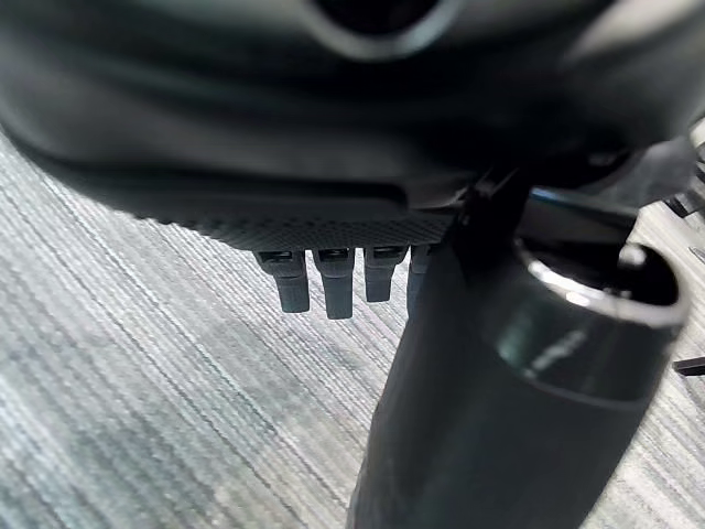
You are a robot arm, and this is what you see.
Prompt: I need to know which is nearer the camera, the spot at pixel <351, 135> or the spot at pixel <229, 358>.
Response: The spot at pixel <351, 135> is closer to the camera.

Prompt: Please compute the straight-line distance between the spot at pixel <32, 367> and the spot at pixel <260, 222>.
Response: Roughly 18.1 cm.

Prompt: Which one is more distant from the lens: the spot at pixel <529, 306> or the spot at pixel <260, 222>?
Response: That would be the spot at pixel <260, 222>.

Prompt: Does the spot at pixel <188, 466> or the spot at pixel <668, 481> sit farther from the camera?
Response: It's the spot at pixel <668, 481>.

Prompt: At what distance from the camera does the spot at pixel <32, 367> appear?
Response: Somewhere near 16.6 cm.

Prompt: How far is the spot at pixel <188, 466> located from the spot at pixel <351, 135>?
Response: I'd say 20.1 cm.

Prompt: Distance from the spot at pixel <229, 358> to the spot at pixel <668, 481>?
Response: Close to 39.0 cm.

